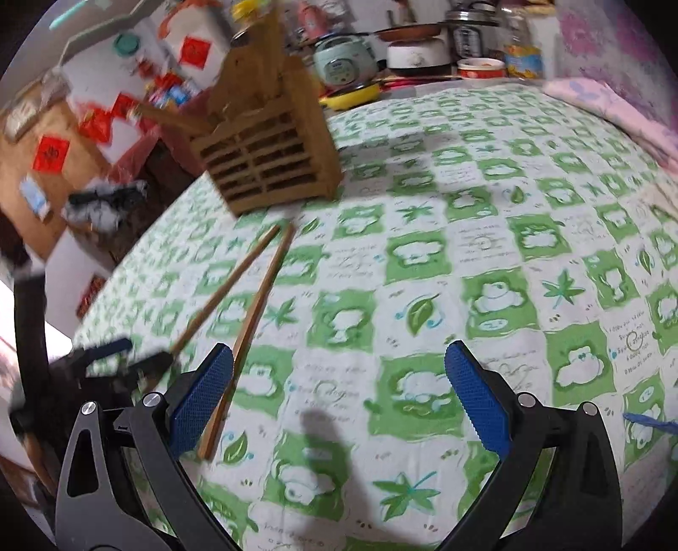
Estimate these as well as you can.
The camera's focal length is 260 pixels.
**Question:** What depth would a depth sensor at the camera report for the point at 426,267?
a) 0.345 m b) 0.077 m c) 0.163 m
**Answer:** c

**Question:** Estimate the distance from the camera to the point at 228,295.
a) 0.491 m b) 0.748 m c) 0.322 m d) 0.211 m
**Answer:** d

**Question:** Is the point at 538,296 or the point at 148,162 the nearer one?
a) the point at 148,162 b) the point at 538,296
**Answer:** b

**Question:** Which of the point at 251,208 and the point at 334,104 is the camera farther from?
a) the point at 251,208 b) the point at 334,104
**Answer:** b

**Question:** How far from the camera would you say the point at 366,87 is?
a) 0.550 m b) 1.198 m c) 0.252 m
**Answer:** a

